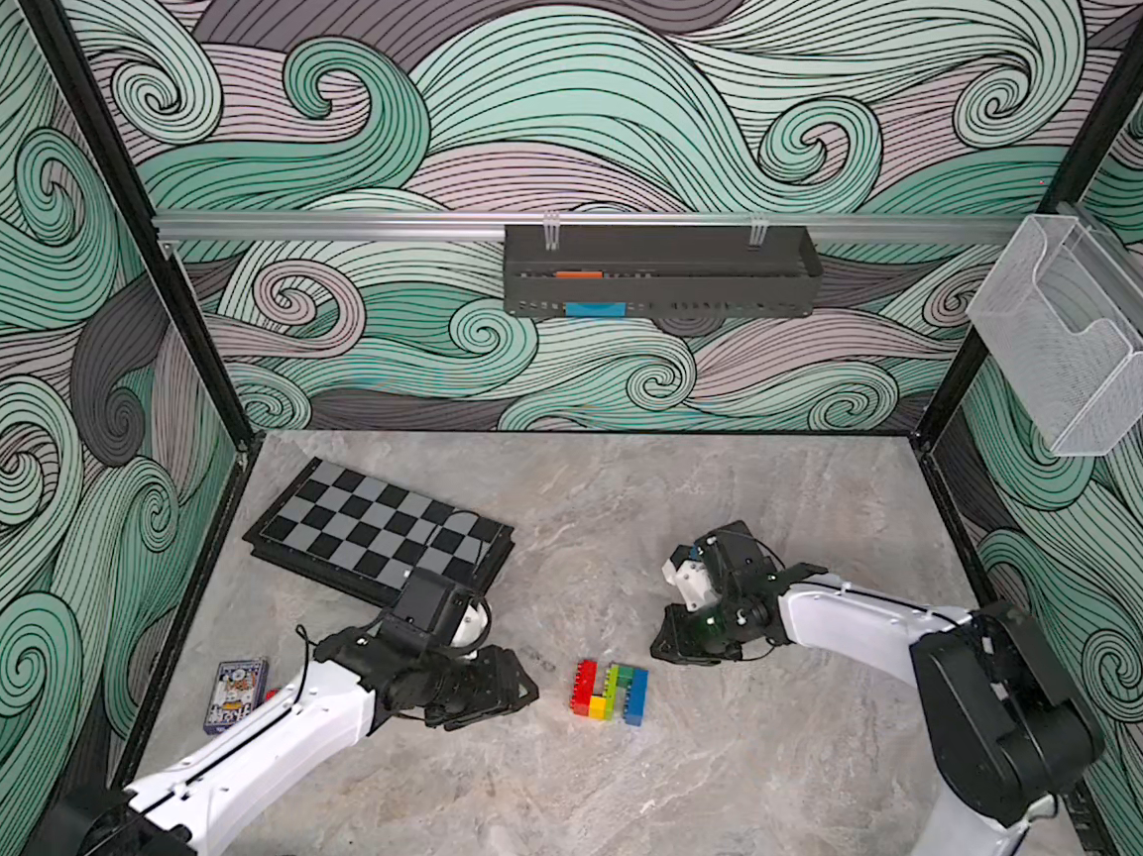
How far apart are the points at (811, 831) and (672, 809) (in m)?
0.159
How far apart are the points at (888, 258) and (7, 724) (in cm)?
122.3
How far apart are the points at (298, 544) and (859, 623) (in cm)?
76.6
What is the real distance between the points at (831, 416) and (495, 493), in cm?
60.1
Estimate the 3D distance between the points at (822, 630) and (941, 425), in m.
0.753
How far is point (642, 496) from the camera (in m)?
1.154
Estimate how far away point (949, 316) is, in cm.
109.7
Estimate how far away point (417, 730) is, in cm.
90.7
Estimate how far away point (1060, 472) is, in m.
0.964
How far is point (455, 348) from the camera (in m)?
1.153
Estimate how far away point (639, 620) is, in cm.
100.5
